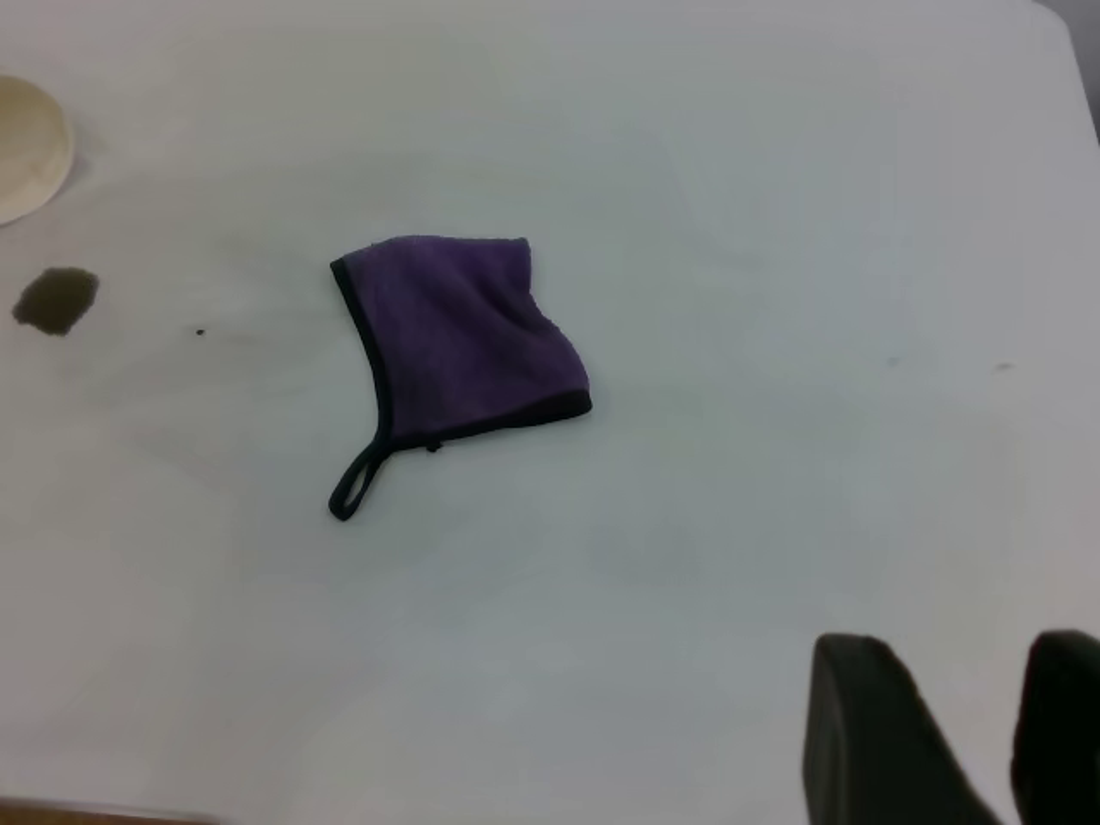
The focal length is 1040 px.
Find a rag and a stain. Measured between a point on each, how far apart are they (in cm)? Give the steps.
Rag: at (456, 336), depth ≈ 55.9 cm
Stain: at (55, 301), depth ≈ 57.3 cm
Difference across the image ≈ 21.9 cm
Depth difference = 57.3 - 55.9 = 1.4 cm
Distance = sqrt(difference across the image^2 + depth difference^2) = sqrt(21.9^2 + 1.4^2) = 21.9 cm
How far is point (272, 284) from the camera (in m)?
0.58
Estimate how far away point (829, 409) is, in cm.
54.9
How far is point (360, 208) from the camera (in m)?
0.61
